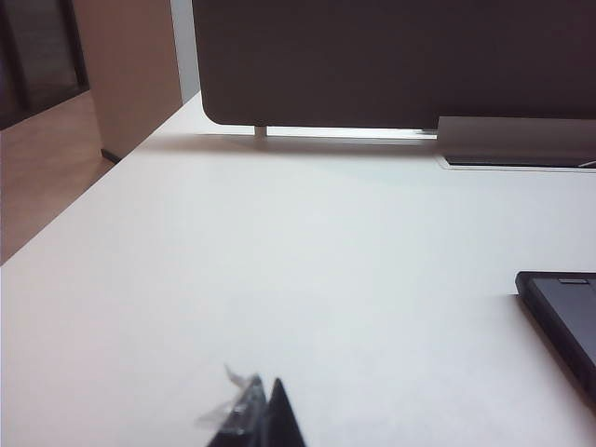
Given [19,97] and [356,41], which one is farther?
[19,97]

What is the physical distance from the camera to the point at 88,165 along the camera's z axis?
277.5 cm

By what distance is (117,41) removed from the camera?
2106 mm

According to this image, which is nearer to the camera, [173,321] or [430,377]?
[430,377]

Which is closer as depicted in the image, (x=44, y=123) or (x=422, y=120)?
(x=422, y=120)

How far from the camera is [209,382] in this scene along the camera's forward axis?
290 mm

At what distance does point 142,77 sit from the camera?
2.071 meters

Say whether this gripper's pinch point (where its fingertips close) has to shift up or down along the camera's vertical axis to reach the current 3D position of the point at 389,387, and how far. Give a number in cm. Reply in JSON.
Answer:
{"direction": "down", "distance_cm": 7.2}

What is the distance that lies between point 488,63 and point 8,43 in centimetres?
427.3

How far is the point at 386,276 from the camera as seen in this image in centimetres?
40.2

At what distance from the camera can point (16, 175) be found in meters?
2.617

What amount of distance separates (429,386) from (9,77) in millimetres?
4499

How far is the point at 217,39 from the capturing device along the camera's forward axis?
68.2 centimetres

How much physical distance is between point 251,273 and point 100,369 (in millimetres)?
151

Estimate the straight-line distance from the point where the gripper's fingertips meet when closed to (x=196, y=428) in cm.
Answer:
19.4

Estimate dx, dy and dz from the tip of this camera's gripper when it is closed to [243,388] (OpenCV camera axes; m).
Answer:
(-0.033, 0.072, 0.190)

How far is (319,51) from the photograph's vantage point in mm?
689

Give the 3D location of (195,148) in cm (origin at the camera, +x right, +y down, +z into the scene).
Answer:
(-19.1, -13.2, 73.1)

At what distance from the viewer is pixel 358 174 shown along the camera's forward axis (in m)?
0.634

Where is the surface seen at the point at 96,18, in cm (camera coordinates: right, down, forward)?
(-106.4, -104.9, 215.4)

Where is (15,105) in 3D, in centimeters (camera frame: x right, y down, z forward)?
(-257.1, -105.4, 374.8)

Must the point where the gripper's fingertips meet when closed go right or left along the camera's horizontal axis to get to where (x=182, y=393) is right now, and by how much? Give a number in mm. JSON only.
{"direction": "left", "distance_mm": 73}

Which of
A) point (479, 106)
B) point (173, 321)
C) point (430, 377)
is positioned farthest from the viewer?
point (479, 106)

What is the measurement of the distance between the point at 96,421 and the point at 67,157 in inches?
121.46

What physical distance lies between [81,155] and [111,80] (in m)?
0.832

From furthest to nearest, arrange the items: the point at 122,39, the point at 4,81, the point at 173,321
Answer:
the point at 4,81
the point at 122,39
the point at 173,321

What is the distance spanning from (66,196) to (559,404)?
2.579 metres
